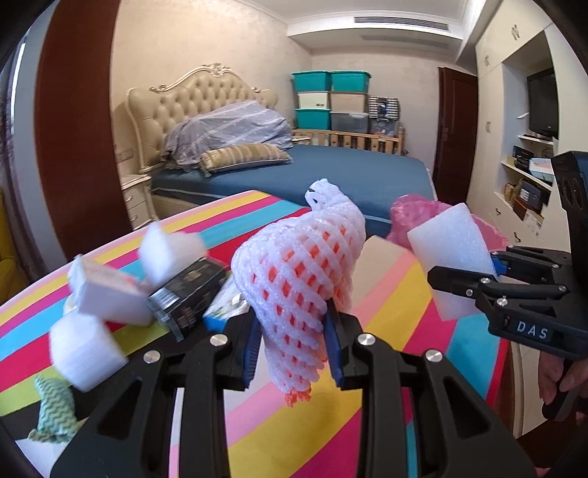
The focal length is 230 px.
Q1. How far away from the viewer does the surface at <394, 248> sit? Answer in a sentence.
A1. From the look of it, the surface at <394, 248> is 323 mm from the camera.

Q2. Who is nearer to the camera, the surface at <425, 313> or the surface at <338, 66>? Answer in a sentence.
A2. When the surface at <425, 313> and the surface at <338, 66> are compared by distance to the camera, the closer is the surface at <425, 313>.

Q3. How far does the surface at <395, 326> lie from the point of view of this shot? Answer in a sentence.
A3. The camera is separated from the surface at <395, 326> by 199 mm.

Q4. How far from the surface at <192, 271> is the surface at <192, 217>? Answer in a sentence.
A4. The real-world distance between the surface at <192, 217> and the surface at <192, 271> is approximately 251 mm.

